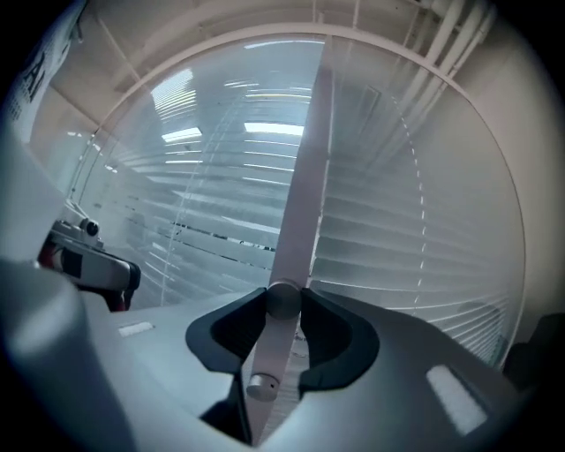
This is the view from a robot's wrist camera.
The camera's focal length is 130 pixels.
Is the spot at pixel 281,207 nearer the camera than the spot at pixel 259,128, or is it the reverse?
I'd say the spot at pixel 281,207.
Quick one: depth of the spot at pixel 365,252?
About 5.2 inches from the camera.
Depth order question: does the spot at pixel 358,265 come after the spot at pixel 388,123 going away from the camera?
No
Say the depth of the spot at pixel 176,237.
Maybe 6.4 inches.
